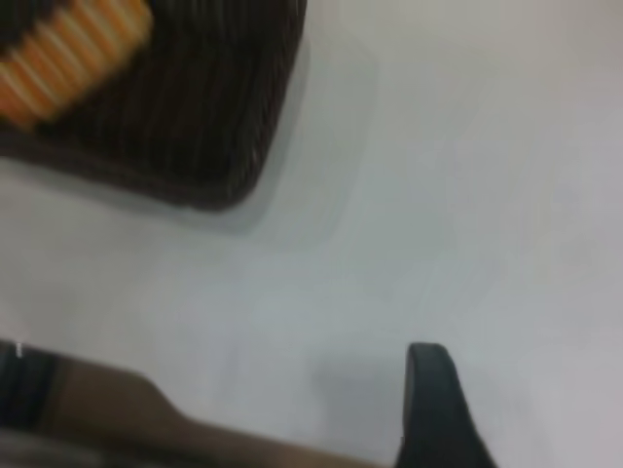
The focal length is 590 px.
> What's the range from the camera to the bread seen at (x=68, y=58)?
The depth is 19.0in.
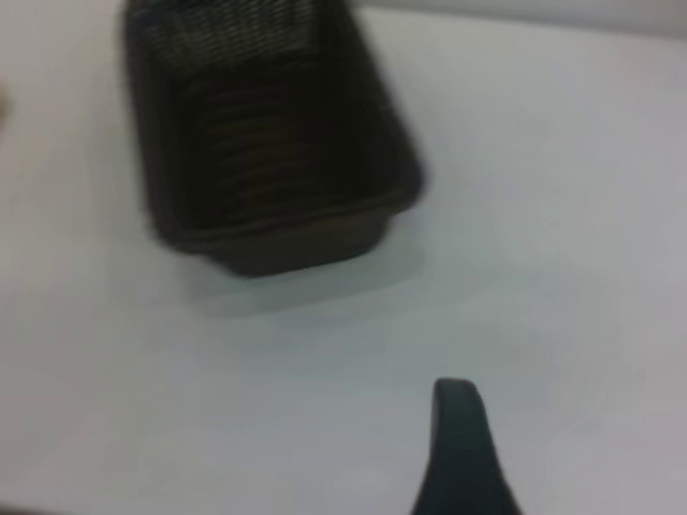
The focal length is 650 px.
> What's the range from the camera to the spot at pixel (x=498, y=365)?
The depth is 19.1in.
